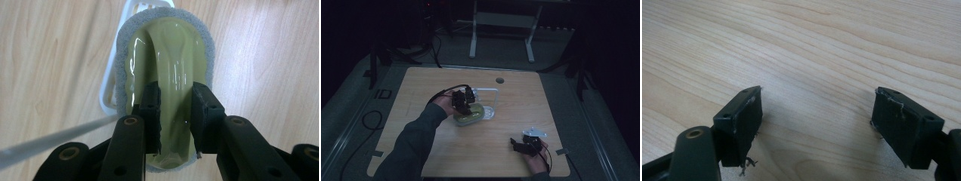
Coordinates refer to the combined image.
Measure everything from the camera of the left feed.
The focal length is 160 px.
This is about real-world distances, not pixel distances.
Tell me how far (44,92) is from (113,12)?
6.07 inches

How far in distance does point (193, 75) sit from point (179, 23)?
35mm

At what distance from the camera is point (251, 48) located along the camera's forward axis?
211 mm

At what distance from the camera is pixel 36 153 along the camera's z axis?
0.241 meters

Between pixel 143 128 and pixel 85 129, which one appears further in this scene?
pixel 85 129

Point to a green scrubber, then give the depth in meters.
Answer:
(169, 41), 0.097 meters

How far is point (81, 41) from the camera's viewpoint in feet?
0.759

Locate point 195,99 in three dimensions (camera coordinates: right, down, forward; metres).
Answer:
(0.020, 0.005, 0.091)

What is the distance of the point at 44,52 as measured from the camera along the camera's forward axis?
0.236 metres

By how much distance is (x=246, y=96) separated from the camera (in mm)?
212

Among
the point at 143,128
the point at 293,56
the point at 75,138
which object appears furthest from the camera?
the point at 75,138

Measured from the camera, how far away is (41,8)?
23.7 cm

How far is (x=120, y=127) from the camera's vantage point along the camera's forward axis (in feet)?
0.226

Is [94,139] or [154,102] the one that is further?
[94,139]

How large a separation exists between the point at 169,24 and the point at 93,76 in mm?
167

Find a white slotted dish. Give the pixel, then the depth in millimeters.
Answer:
(109,86), 216 millimeters

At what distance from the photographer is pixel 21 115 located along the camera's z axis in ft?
0.792

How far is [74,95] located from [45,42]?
8.9 centimetres

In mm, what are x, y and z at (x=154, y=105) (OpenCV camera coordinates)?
(-2, 7, 78)
